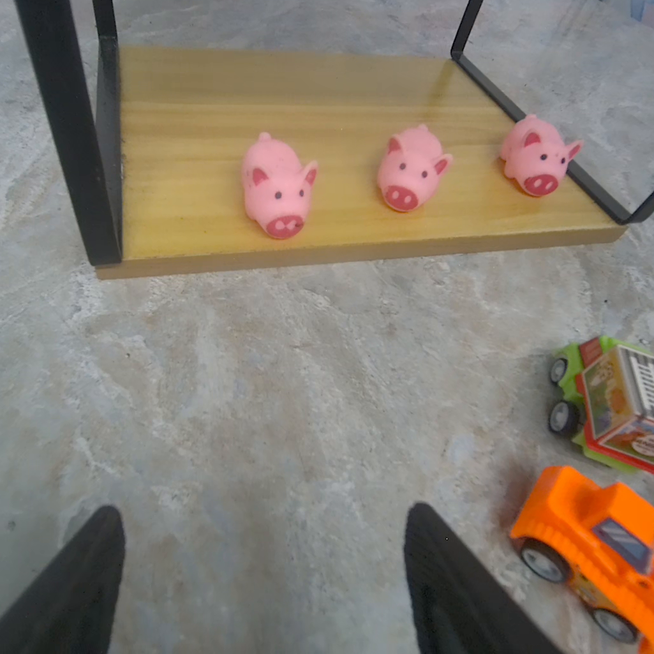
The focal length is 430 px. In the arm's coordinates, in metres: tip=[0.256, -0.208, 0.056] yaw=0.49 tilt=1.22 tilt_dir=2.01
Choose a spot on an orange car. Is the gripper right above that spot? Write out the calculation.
Orange car: at (582, 530)
Spot straight below the gripper: (243, 577)
Offset right in the picture ≈ 0.099 m
Offset up in the picture ≈ 0.007 m
Picture right, in the arm's axes = (cos(yaw), sin(yaw)) = (cos(0.49), sin(0.49)) = (0.882, 0.471)
Picture up, in the arm's axes = (-sin(yaw), cos(yaw)) = (-0.471, 0.882)
Move = offset right * picture right + offset up * picture up = 0.099 * (0.882, 0.471) + 0.007 * (-0.471, 0.882) = (0.084, 0.053) m
Target = tip + move = (0.256, -0.208) + (0.084, 0.053) = (0.340, -0.155) m
Distance to move = sqrt(0.084^2 + 0.053^2) = 0.099 m
Lined up (within 0.02 m)? 0.099 >= 0.02, so no
